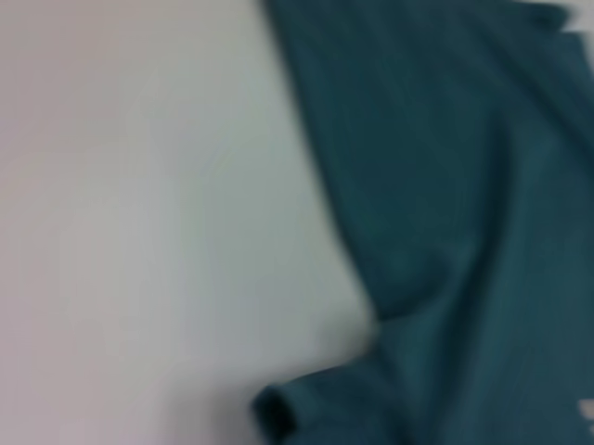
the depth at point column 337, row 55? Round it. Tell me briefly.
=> Somewhere near 42 centimetres.
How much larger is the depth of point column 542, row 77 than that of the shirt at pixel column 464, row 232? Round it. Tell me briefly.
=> Close to 19 centimetres.
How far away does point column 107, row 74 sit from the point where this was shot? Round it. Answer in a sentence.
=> It's roughly 30 centimetres from the lens.
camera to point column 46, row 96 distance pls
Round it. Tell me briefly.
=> Roughly 28 centimetres from the viewpoint.
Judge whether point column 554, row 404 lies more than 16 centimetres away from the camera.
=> Yes
